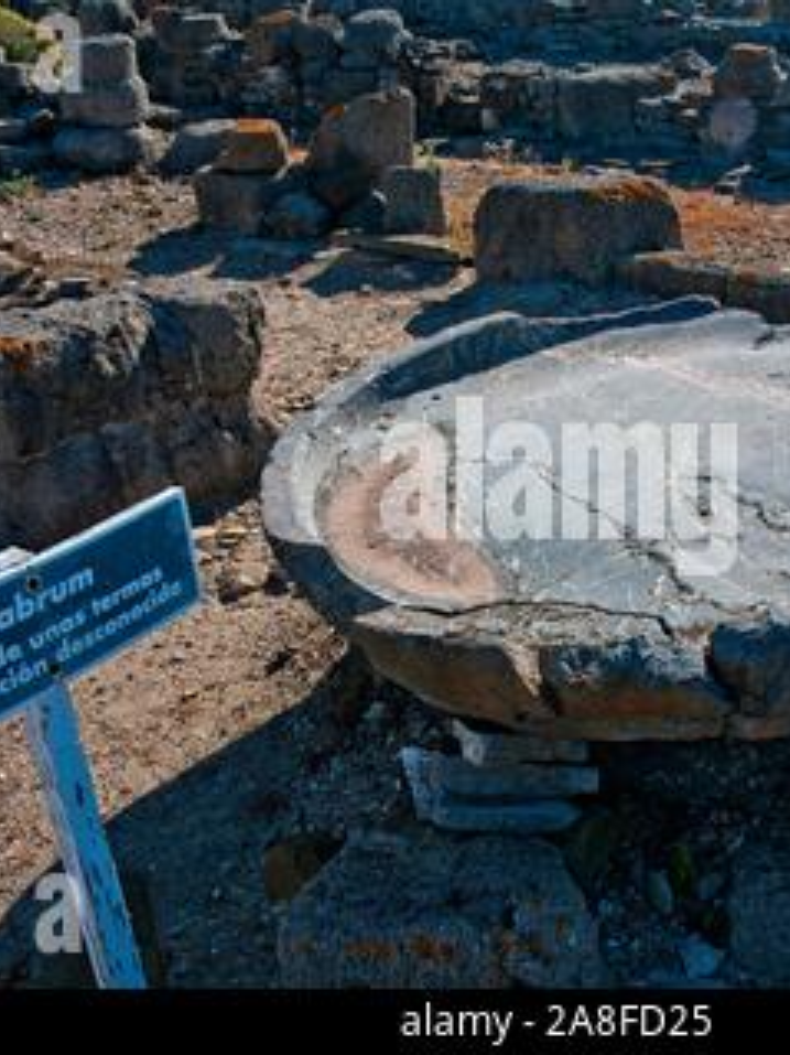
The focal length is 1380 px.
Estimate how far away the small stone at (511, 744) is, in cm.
371.3
